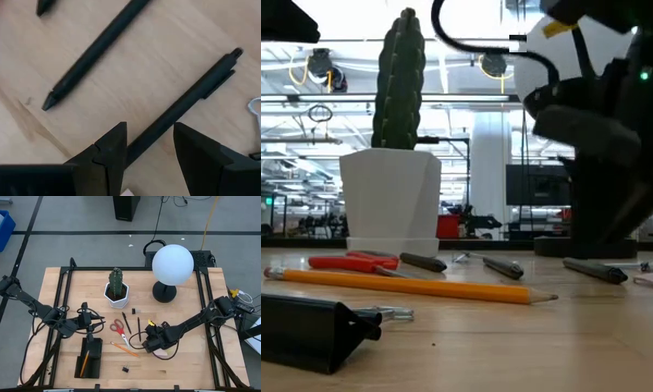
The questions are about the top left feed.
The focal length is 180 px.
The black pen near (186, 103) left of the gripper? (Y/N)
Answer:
N
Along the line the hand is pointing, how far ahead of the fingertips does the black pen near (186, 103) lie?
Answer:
It's 1.7 centimetres.
